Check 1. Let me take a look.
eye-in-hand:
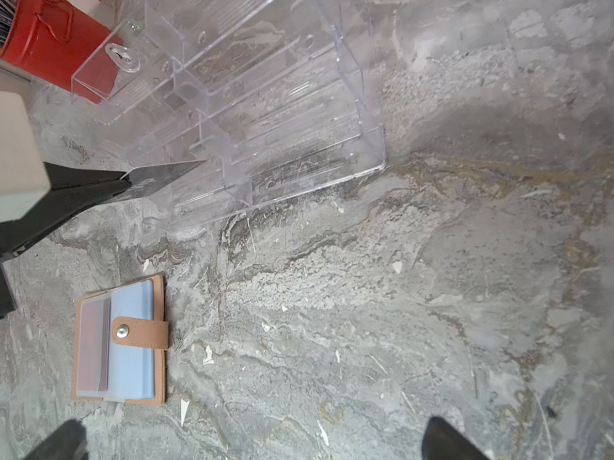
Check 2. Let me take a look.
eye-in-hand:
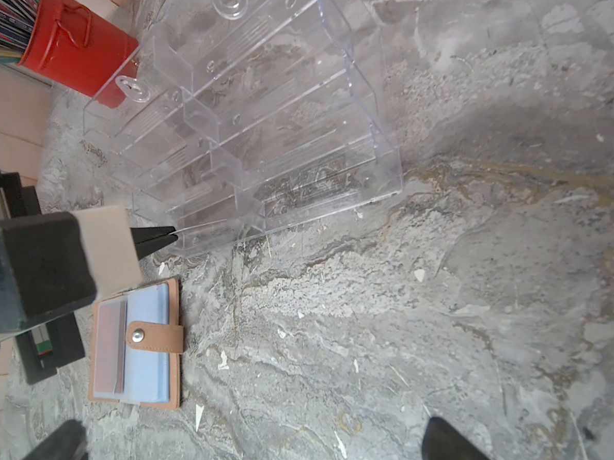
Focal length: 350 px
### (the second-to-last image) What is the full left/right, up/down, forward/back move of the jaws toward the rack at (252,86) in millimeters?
left: 6 mm, up: 67 mm, forward: 246 mm

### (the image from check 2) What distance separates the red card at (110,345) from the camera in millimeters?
around 368 mm

